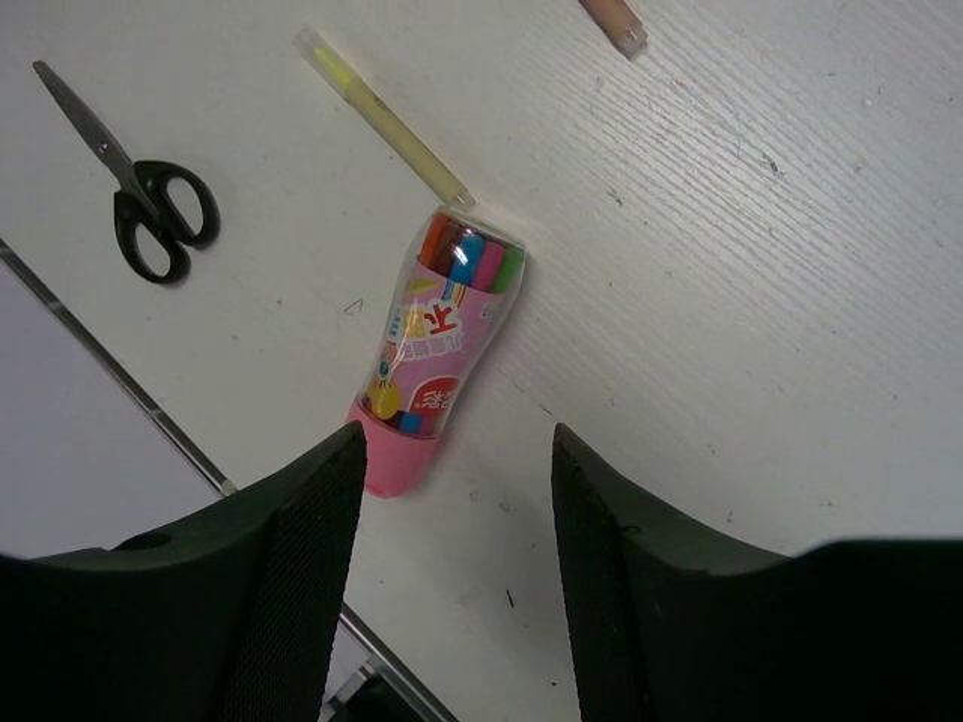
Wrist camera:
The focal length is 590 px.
### Locate a pencil with one point.
(x=384, y=118)

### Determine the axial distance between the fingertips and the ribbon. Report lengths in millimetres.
Not in frame

### At which pixel can you see a tube, and how far away, in millimetres?
(x=435, y=354), 243 millimetres

### lateral delta fingertips to the scissors @ (x=151, y=211)
Report lengths in millimetres.
Left: 176 millimetres

